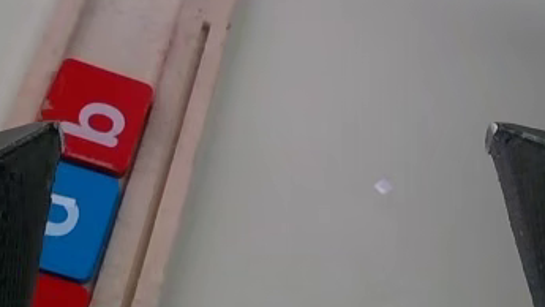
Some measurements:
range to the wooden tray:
21.8 centimeters.
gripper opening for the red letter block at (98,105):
3.2 centimeters.
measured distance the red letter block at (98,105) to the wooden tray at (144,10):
4.1 centimeters.
